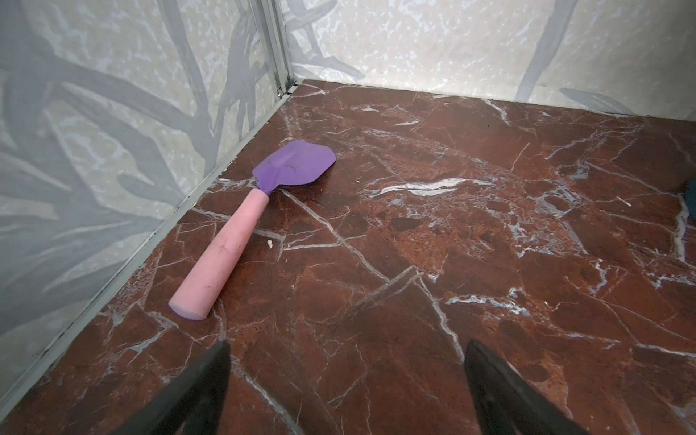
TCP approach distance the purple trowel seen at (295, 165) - 178 mm
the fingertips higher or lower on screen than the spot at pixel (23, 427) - Higher
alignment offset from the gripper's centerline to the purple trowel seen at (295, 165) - Left 48 mm, up 21 mm
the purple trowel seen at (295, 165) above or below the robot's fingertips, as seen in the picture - Above
